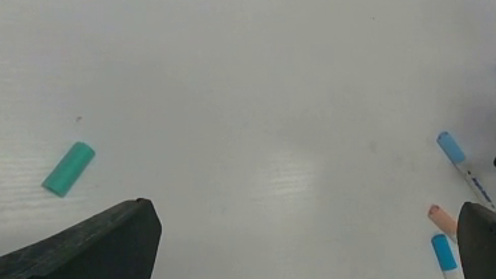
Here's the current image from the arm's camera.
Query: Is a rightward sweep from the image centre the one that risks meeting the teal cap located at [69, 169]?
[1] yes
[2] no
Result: [2] no
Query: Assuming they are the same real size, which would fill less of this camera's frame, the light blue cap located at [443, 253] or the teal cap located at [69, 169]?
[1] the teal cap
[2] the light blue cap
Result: [2] the light blue cap
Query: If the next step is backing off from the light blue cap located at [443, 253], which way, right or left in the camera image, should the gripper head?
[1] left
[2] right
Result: [1] left
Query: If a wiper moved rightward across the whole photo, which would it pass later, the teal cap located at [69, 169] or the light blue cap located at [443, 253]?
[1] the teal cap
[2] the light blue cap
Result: [2] the light blue cap
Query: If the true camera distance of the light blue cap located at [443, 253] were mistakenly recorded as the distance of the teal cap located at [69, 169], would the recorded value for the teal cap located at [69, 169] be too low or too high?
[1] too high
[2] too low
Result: [1] too high
